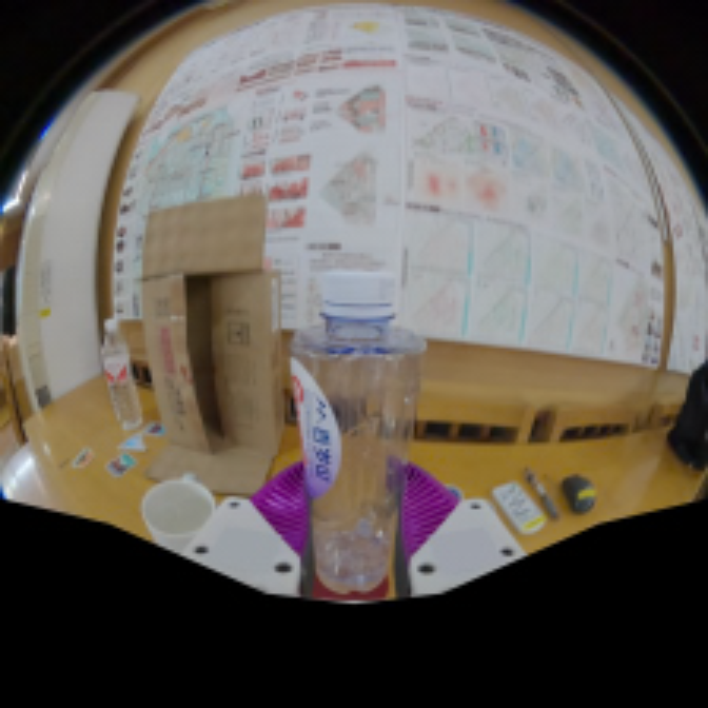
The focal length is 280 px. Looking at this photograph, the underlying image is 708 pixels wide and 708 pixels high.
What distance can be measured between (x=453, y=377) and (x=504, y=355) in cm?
11.5

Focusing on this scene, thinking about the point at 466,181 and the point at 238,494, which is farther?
the point at 466,181

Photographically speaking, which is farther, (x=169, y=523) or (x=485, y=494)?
(x=485, y=494)

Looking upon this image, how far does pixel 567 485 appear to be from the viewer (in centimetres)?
31.4

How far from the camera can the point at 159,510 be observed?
7.50 inches

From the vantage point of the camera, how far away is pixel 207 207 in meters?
0.308

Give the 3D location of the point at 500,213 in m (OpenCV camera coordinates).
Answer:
(0.272, -0.259, 0.411)

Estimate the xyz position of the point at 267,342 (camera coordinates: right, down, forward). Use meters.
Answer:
(-0.124, -0.014, 0.380)

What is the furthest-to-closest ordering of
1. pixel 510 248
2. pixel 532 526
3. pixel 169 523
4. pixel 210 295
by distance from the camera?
pixel 510 248 > pixel 210 295 > pixel 532 526 > pixel 169 523

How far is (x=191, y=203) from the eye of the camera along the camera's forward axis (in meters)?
0.303

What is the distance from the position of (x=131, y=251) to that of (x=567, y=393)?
1.208 meters

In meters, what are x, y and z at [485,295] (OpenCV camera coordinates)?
(0.239, -0.105, 0.458)

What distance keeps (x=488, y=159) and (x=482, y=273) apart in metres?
0.238

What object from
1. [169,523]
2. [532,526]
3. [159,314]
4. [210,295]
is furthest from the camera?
[210,295]

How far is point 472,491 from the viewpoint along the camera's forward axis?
1.199 ft

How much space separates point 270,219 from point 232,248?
0.196 m

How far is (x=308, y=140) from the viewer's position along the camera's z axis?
426 mm

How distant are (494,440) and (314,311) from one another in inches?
18.20

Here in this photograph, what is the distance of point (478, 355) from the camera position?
1.662 ft

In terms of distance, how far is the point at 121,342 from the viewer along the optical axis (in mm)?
394

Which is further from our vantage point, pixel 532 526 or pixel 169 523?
pixel 532 526

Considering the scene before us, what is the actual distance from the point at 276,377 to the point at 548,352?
53.5 centimetres

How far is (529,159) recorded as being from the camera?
0.360 m
